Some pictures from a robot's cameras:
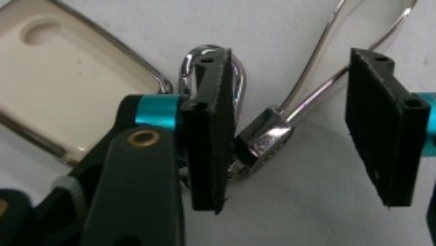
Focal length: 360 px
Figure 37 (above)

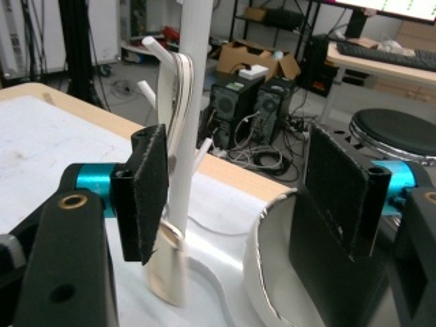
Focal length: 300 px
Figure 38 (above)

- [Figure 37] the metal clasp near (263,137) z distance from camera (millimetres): 100
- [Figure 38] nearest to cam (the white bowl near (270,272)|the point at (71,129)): white bowl near (270,272)
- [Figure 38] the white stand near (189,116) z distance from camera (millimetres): 231
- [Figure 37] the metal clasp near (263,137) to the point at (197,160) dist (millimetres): 30
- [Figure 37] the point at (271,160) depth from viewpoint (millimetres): 108
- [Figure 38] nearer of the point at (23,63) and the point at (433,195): point at (433,195)
